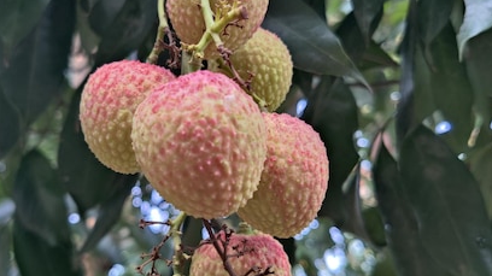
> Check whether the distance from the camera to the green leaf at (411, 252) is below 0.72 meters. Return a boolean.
True
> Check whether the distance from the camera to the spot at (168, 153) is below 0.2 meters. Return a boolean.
False
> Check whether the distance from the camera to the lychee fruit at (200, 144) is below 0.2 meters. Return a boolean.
False
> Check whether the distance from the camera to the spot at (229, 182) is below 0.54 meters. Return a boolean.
True
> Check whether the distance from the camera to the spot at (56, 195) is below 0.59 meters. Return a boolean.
True
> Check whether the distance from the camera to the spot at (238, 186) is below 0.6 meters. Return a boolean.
True
